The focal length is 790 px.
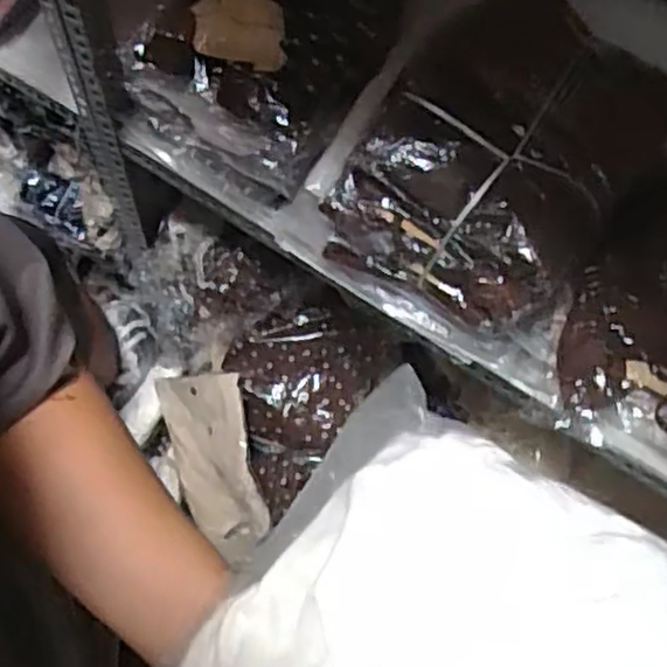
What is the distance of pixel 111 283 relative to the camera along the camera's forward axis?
1499 millimetres

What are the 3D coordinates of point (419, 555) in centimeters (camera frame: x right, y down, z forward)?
(3.4, 8.9, 32.6)

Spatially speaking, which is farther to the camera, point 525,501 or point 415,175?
point 415,175

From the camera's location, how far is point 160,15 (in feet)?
2.944

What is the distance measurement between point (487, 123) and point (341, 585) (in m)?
0.557

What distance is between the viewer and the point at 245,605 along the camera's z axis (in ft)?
1.077

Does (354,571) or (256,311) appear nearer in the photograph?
(354,571)

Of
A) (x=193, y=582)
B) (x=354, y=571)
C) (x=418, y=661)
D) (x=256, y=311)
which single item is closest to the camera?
(x=418, y=661)

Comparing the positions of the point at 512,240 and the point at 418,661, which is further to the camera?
the point at 512,240

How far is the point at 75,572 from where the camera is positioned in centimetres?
38.5

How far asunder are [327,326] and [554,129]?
0.509m

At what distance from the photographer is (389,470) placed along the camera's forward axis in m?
0.362

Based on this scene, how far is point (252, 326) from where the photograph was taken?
1149 millimetres

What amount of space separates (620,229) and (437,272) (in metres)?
0.285

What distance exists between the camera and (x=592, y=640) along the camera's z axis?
0.916 ft

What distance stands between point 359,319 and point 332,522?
0.847 metres

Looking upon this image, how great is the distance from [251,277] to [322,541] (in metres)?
0.758

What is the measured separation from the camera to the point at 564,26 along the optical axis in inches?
31.42

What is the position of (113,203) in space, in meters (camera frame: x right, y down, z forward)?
(-0.342, -0.202, 1.199)

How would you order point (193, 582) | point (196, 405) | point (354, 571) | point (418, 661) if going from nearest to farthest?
1. point (418, 661)
2. point (354, 571)
3. point (193, 582)
4. point (196, 405)

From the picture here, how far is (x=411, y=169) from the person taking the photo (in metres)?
0.755

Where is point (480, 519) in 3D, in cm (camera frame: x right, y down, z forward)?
(5.9, 7.5, 33.1)

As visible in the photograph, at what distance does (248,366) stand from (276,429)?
10.8 centimetres
